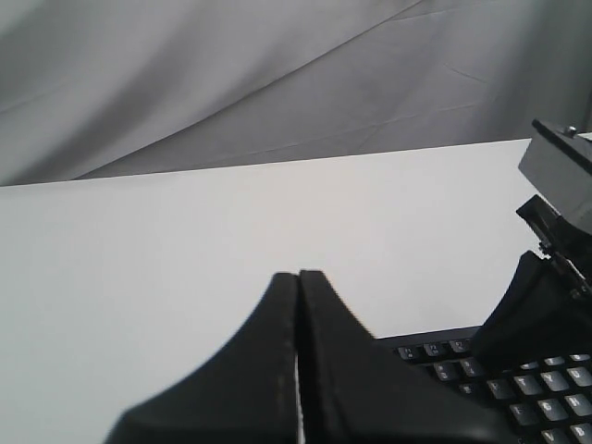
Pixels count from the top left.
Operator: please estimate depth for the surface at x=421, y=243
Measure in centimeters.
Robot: 46.9 cm
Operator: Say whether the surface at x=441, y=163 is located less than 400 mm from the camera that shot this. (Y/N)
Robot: N
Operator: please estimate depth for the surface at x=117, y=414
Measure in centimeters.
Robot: 31.8 cm
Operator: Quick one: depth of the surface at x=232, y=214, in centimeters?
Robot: 52.9 cm
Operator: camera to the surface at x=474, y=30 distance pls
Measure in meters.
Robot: 0.979 m
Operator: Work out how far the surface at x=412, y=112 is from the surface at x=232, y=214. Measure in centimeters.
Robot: 68.3 cm
